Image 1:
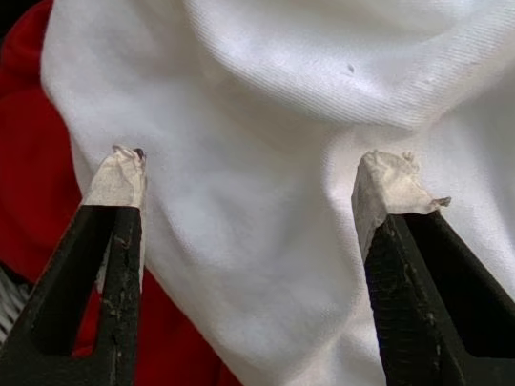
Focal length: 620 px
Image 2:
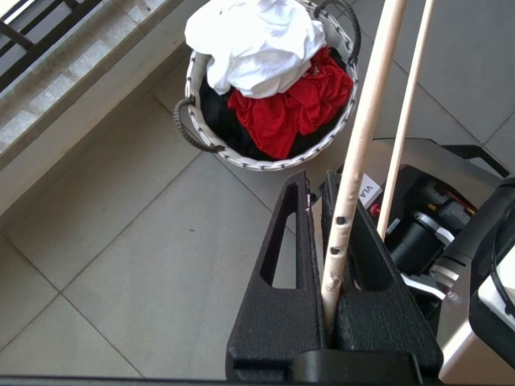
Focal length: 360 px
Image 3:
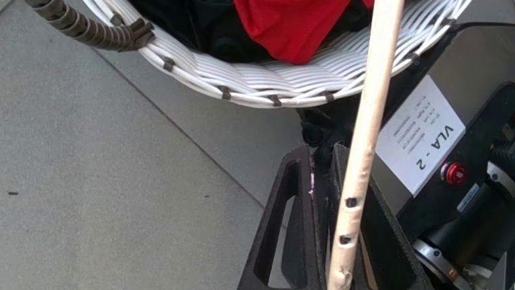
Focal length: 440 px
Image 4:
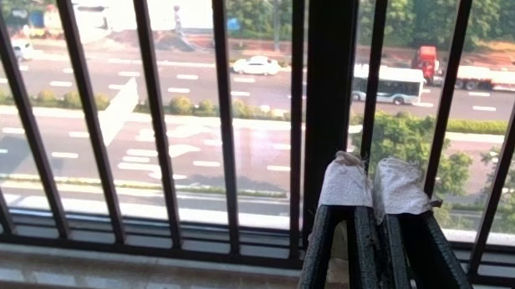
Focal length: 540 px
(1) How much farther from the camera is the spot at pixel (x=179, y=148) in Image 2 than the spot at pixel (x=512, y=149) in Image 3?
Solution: 0.535 m
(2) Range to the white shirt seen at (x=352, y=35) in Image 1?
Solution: 0.130 m
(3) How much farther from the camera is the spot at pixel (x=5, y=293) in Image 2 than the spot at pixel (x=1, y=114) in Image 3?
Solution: 0.524 m
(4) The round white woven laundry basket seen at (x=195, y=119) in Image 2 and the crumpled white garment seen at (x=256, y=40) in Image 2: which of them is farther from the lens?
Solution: the round white woven laundry basket
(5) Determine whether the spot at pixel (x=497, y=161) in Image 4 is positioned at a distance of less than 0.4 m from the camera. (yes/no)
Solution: no
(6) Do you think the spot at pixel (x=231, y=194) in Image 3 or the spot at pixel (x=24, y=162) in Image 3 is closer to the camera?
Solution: the spot at pixel (x=24, y=162) in Image 3
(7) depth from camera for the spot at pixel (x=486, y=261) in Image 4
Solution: 1.090 m
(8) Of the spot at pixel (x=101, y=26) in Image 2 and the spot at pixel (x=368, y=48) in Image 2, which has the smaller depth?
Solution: the spot at pixel (x=101, y=26) in Image 2
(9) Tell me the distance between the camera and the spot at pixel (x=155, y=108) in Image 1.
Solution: 0.159 m
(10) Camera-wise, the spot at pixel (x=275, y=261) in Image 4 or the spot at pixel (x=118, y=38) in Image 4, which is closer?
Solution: the spot at pixel (x=118, y=38) in Image 4
